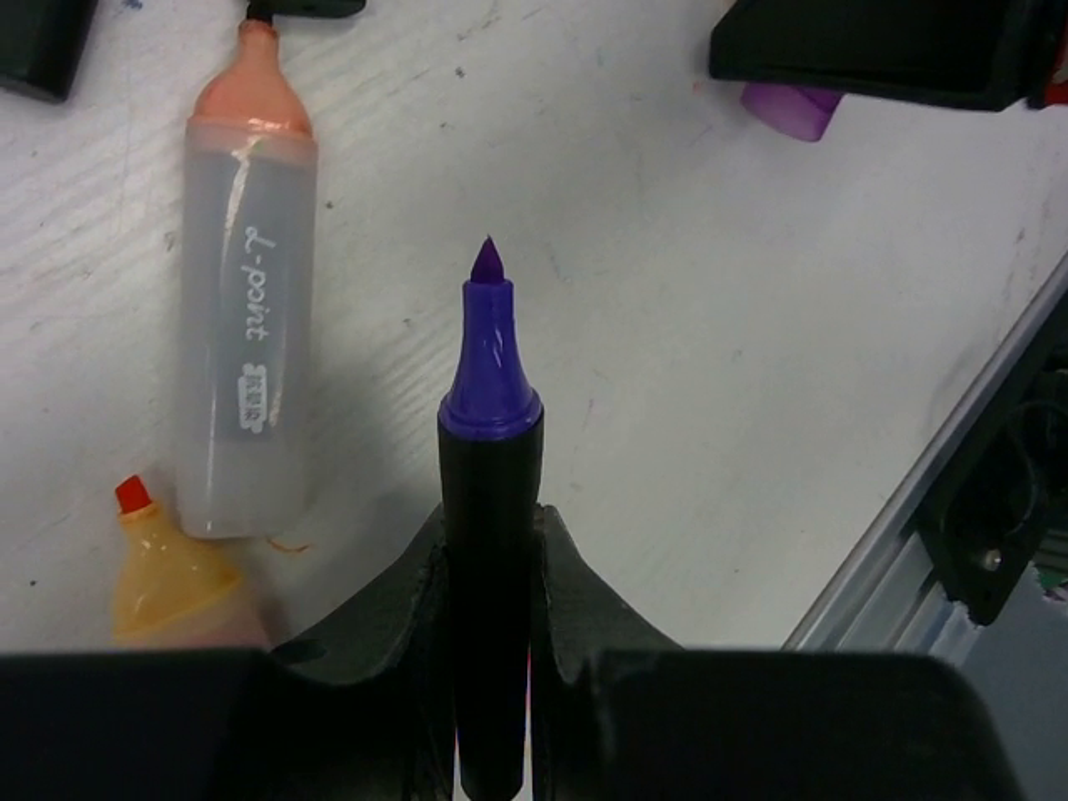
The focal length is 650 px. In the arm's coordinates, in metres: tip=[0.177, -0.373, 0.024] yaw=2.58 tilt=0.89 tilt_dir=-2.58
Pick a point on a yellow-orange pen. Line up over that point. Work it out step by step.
Yellow-orange pen: pixel (167, 581)
Spot straight below the gripper: (476, 498)
Gap right in the image ≈ -0.068 m
Gap up in the image ≈ -0.008 m
Image right, in the arm's axes = (cos(yaw), sin(yaw)) = (cos(2.58), sin(2.58)) = (-0.846, 0.533)
Image up, in the arm's axes = (-sin(yaw), cos(yaw)) = (-0.533, -0.846)
Move = gap right × image right + gap up × image up = -0.068 × (-0.846, 0.533) + (-0.008) × (-0.533, -0.846) = (0.062, -0.029) m
Goal = tip + move = (0.177, -0.373) + (0.062, -0.029) = (0.239, -0.402) m
Distance to move = √(0.062² + (-0.029)²) = 0.068 m
Lined up before moving (within 0.02 m)? 0.068 ≥ 0.02, so no
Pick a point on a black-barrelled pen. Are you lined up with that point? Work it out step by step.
Black-barrelled pen: pixel (489, 553)
Spot straight below the gripper: (476, 498)
Gap right in the image ≈ -0.020 m
Gap up in the image ≈ 0.002 m
Image right, in the arm's axes = (cos(yaw), sin(yaw)) = (cos(2.58), sin(2.58)) = (-0.846, 0.533)
Image up, in the arm's axes = (-sin(yaw), cos(yaw)) = (-0.533, -0.846)
Move = gap right × image right + gap up × image up = -0.020 × (-0.846, 0.533) + 0.002 × (-0.533, -0.846) = (0.016, -0.012) m
Goal = tip + move = (0.177, -0.373) + (0.016, -0.012) = (0.193, -0.385) m
Distance to move = √(0.016² + (-0.012)²) = 0.02000 m
Lined up (within 0.02 m)? 0.02000 ≥ 0.02, so no
